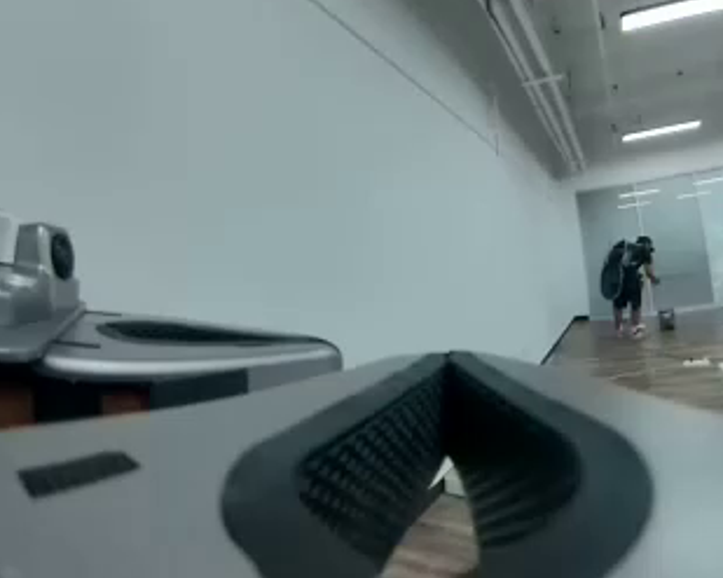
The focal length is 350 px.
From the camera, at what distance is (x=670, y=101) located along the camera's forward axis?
11.873 feet

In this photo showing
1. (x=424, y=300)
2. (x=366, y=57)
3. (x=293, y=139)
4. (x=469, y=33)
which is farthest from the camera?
(x=469, y=33)

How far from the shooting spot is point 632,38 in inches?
99.42

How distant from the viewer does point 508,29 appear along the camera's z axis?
5.804 ft

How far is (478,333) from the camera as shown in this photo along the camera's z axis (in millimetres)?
2201

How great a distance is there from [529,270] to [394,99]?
8.101ft

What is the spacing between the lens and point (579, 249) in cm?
537.8

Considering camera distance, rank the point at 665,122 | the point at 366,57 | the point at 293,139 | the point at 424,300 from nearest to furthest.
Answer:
the point at 293,139
the point at 366,57
the point at 424,300
the point at 665,122

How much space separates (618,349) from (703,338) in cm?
101.3

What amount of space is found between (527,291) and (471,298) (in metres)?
1.332

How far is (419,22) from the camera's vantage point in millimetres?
1721

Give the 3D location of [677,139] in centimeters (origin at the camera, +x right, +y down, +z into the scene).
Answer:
(502.9, -212.9, 385.8)

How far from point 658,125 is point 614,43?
86.59 inches

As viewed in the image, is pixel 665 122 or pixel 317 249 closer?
pixel 317 249

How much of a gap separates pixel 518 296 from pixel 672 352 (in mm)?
1909

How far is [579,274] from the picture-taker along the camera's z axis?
5.319 metres

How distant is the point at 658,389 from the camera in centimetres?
222.6

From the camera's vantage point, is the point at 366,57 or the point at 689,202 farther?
the point at 689,202

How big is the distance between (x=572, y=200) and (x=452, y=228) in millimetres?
4677

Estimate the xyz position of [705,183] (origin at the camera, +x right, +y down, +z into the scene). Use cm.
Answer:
(540.6, -132.6, 378.0)

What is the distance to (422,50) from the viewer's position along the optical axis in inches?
68.47

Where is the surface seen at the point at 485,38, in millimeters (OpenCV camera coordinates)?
(1138, -2418, 2711)

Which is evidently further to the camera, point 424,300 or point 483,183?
point 483,183
